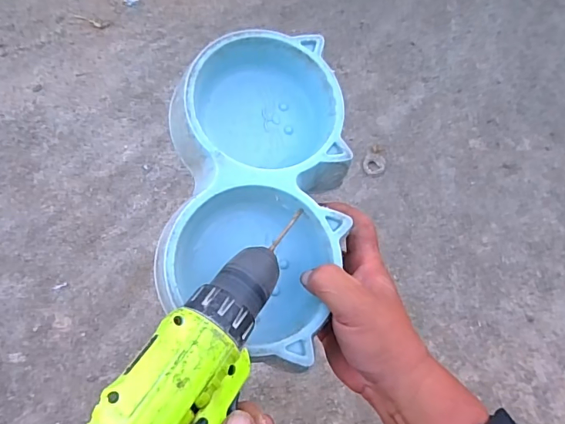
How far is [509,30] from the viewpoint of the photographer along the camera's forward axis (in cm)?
149.7

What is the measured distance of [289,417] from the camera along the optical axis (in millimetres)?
800

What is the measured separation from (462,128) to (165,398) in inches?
47.65

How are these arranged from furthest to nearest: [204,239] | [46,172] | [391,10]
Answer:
[391,10]
[46,172]
[204,239]

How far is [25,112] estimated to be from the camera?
1079 millimetres

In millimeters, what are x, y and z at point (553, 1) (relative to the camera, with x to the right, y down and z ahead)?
(967, -753, 1606)

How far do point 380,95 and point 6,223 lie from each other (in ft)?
3.359

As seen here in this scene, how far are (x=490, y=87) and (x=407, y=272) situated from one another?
27.77 inches

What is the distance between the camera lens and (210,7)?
4.499 feet

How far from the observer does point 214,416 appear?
0.257 metres

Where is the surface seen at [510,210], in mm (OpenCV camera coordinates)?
(562, -3, 1105)

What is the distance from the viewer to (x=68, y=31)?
1.240 m

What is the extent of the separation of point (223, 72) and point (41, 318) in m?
0.720

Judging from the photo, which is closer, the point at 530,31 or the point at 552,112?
the point at 552,112

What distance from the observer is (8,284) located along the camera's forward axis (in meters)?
0.869

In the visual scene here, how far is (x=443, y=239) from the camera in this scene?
3.427ft

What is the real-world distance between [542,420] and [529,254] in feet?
1.208

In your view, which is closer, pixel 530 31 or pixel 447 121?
pixel 447 121

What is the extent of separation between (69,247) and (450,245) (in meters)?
0.854

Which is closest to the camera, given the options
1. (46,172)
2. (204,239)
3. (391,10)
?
(204,239)

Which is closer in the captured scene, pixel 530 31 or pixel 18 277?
pixel 18 277

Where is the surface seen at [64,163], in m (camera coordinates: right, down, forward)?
(-0.519, -0.114, 1.026)

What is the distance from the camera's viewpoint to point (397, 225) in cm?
106.1
